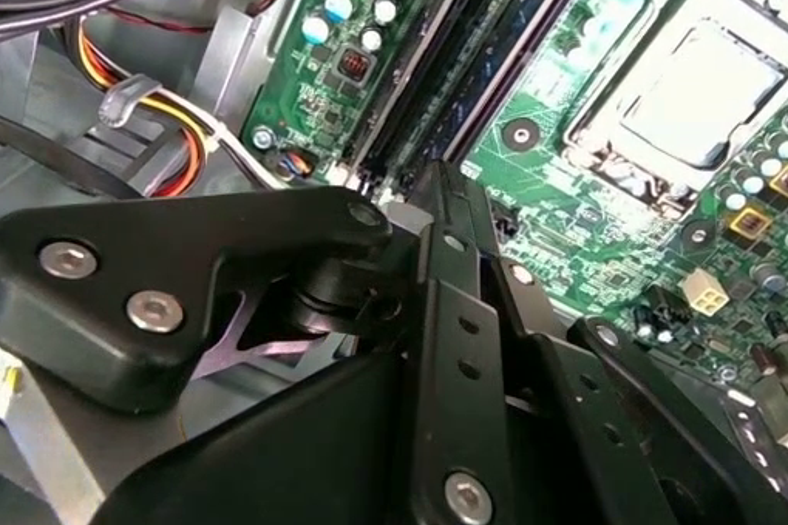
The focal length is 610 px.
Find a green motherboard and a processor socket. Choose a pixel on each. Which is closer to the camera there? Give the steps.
Green motherboard: at (753, 226), depth ≈ 20.5 cm
Processor socket: at (708, 60), depth ≈ 17.9 cm
Comparison: 17.9 < 20.5
Closer to the camera: processor socket
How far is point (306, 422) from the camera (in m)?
0.071
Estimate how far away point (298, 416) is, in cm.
7.2
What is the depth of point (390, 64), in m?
0.181
